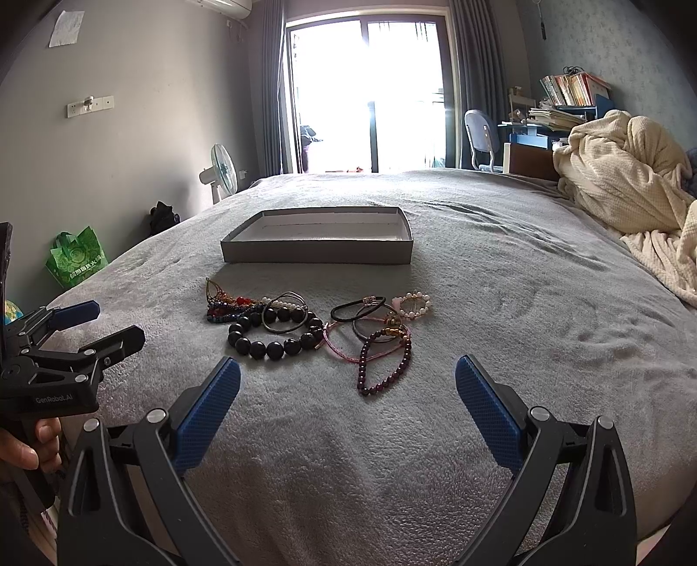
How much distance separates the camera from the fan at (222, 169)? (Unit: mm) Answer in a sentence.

Measured from the camera, the fan at (222, 169) is 1694 mm away.

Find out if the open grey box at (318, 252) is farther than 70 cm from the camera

no

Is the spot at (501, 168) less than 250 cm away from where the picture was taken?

yes

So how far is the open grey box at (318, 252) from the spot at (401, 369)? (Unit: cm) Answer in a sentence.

Measured in 3D, the distance from the open grey box at (318, 252) to the spot at (401, 369) is 22.3 cm.

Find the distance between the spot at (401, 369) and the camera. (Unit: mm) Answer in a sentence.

From where the picture was taken, the spot at (401, 369) is about 207 mm away.

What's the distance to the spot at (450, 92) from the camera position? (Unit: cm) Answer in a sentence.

The spot at (450, 92) has a depth from the camera of 195.7 cm.

